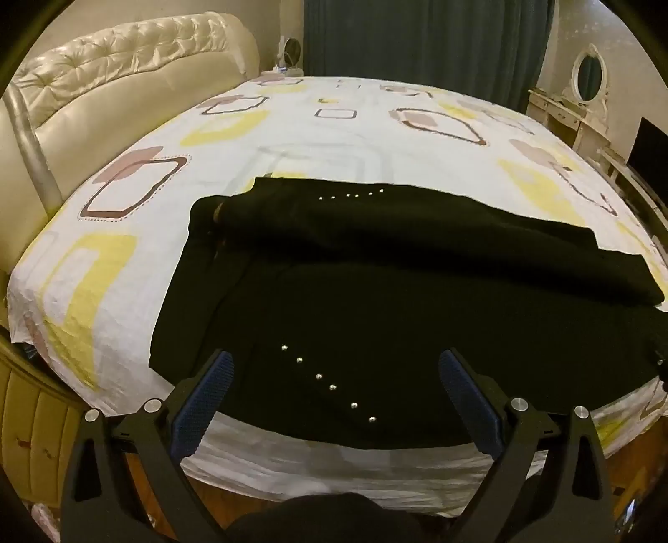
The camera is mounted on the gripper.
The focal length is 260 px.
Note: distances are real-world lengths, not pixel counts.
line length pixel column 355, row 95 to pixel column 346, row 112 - 21.3cm
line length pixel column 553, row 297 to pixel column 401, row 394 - 19.7cm
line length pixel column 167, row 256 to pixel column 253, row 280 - 12.8cm
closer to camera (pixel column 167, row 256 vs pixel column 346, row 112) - Pixel column 167, row 256
